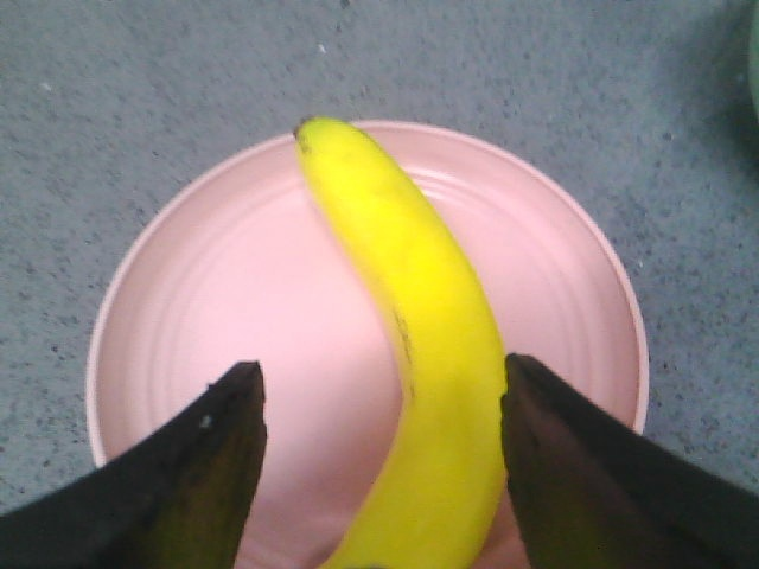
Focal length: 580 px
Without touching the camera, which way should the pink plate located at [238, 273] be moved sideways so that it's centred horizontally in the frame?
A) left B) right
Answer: B
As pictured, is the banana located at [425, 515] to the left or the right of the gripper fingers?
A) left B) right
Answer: B
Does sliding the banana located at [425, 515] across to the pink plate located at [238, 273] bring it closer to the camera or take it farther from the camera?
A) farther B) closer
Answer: A
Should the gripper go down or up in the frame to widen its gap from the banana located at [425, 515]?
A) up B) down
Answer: A
